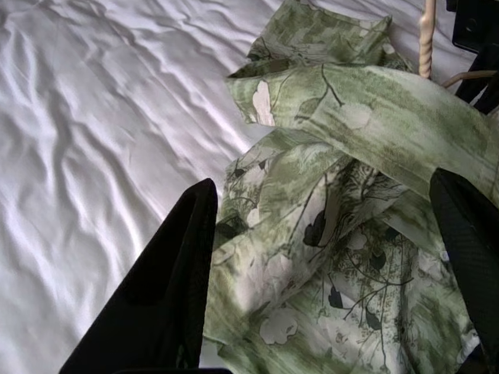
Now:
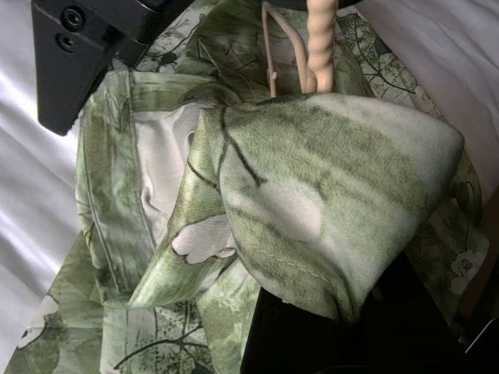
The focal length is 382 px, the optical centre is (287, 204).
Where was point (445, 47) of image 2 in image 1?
out of view
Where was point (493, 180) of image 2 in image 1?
out of view
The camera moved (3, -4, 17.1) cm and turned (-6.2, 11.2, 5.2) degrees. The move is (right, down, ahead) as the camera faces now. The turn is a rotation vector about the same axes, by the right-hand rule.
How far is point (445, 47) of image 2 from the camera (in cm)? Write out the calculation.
In image 1: out of view, so can't triangulate
Estimated depth ≈ 37.6 cm
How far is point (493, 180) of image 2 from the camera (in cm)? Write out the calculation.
In image 1: out of view, so can't triangulate
Estimated depth ≈ 37.3 cm
